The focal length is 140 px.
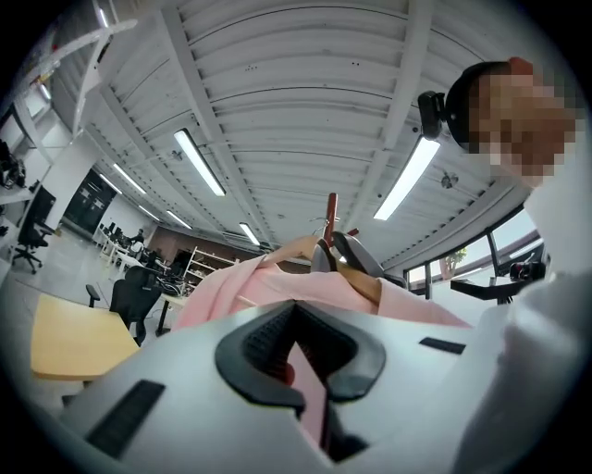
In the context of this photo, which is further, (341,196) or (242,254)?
(242,254)

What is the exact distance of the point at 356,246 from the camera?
143mm

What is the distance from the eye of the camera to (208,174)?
5.543 feet

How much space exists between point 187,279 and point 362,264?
19.508ft

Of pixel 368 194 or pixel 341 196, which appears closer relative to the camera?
pixel 368 194

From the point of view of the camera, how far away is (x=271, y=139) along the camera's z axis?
1.48 metres

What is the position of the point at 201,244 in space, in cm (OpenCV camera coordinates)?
(-343.1, 38.2, 447.8)

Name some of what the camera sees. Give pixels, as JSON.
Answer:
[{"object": "pink fabric", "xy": [269, 291]}]

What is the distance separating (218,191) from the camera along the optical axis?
2007 millimetres

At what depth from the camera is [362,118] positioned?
1.03 metres

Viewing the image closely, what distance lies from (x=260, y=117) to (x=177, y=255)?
537.2 cm

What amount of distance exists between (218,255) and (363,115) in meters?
5.04

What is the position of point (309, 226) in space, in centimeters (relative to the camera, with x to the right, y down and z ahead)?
(30.3, -18.4, 320.1)

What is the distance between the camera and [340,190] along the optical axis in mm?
2001

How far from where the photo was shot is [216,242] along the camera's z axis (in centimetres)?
457.5

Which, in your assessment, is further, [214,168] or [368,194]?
[214,168]

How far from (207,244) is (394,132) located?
5.55m

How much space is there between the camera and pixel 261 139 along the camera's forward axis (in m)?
1.49
